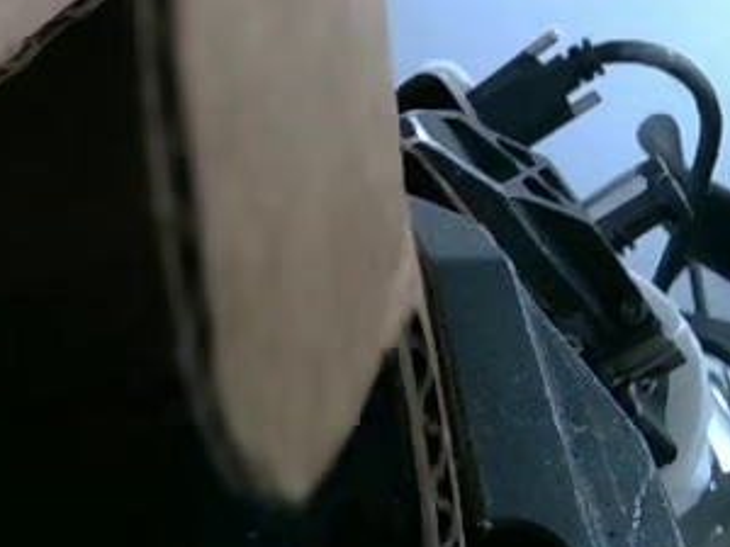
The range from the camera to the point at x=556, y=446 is 68mm.
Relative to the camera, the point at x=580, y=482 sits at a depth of 67mm.
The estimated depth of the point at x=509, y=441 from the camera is 67mm.
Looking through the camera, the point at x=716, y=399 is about 296mm away.
